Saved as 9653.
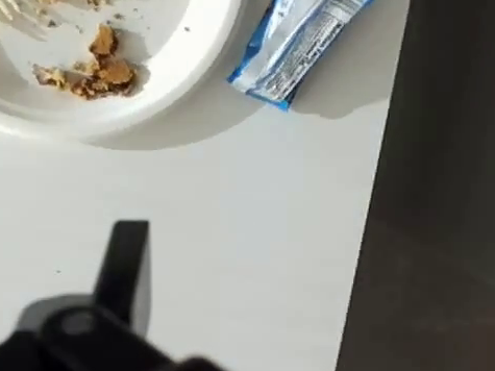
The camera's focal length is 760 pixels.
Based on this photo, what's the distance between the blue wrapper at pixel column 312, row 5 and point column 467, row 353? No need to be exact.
1.37 m
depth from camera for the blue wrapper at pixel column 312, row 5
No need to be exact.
0.45 m
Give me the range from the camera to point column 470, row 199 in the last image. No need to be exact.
0.76 m
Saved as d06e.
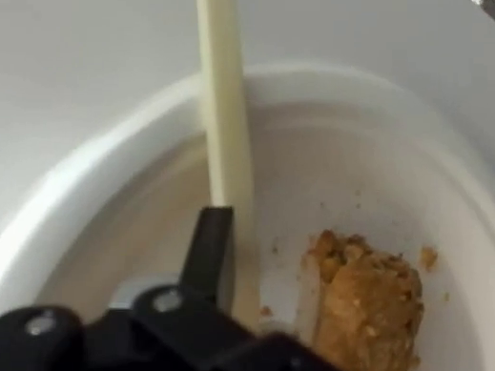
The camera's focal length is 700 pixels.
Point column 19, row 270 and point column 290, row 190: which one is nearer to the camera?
Point column 19, row 270
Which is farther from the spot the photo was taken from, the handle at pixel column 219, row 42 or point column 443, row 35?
Point column 443, row 35
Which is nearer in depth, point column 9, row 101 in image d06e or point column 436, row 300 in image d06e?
Point column 9, row 101 in image d06e
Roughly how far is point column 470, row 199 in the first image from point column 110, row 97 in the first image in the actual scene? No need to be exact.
0.42 m
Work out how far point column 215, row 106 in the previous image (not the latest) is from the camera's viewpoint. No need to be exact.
0.51 m
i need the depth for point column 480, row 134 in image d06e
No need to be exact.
0.26 m
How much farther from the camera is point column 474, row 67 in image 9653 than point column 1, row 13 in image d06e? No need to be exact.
0.59 m
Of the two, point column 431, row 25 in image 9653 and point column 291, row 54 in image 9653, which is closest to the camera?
Point column 291, row 54 in image 9653
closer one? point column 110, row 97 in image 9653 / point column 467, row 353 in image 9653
Point column 110, row 97 in image 9653
